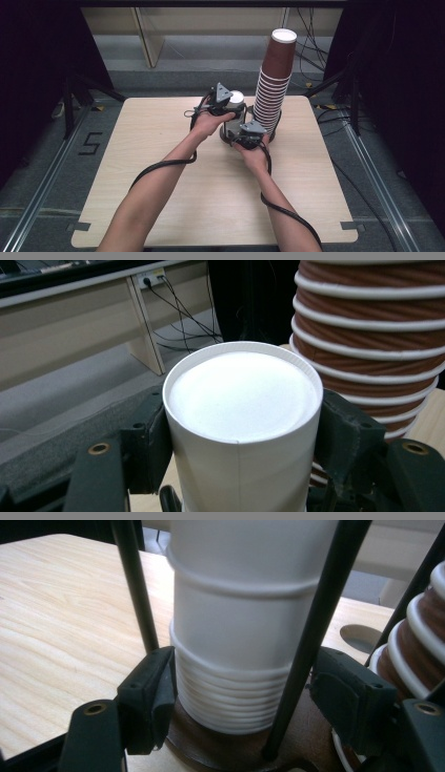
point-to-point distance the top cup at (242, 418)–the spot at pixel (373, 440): 0.041 m.
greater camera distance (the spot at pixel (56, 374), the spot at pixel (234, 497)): The spot at pixel (56, 374).
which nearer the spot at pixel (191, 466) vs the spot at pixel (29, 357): The spot at pixel (191, 466).
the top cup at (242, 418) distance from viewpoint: 0.077 m.
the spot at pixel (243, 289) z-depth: 1.243 m.
